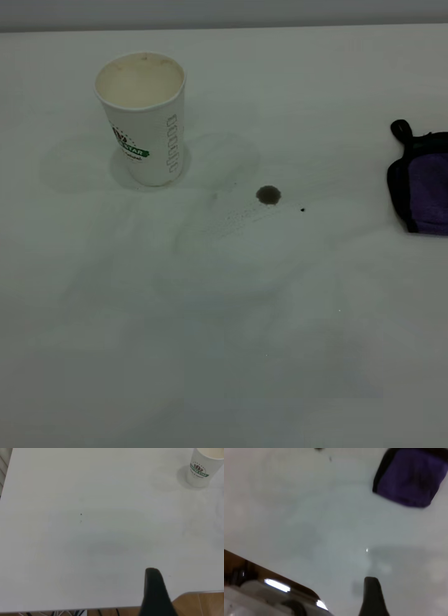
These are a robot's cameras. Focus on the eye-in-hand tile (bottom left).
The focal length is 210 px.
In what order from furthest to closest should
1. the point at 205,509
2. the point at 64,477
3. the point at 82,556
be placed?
1. the point at 64,477
2. the point at 205,509
3. the point at 82,556

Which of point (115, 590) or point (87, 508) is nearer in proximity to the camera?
point (115, 590)

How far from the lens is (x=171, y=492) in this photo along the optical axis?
58.4cm

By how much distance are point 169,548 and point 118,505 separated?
0.566 ft

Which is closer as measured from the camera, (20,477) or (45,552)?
(45,552)

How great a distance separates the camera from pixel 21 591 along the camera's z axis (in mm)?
471

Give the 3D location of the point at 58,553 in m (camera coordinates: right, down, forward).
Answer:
(-0.133, 0.046, 0.508)

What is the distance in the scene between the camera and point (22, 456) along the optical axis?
645mm

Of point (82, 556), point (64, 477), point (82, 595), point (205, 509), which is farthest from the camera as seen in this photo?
point (64, 477)

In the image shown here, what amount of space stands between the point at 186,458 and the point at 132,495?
0.21 meters

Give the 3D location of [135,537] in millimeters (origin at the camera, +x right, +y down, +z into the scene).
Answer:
(53, 7, 526)

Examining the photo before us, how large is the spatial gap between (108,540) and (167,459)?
314mm

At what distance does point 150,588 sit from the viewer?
10.2cm

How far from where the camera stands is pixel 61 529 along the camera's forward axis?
0.54 m

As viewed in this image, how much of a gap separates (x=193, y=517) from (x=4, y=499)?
19.57 inches

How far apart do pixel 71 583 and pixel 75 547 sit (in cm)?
8.7

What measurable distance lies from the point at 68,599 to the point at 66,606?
1.5 centimetres

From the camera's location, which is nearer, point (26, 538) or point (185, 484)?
point (26, 538)

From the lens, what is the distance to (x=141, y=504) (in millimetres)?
568

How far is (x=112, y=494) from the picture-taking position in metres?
0.58

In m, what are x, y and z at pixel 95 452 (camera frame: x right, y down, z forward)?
(-0.057, -0.245, 0.649)

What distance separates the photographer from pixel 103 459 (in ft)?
2.09

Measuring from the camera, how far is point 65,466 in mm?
626
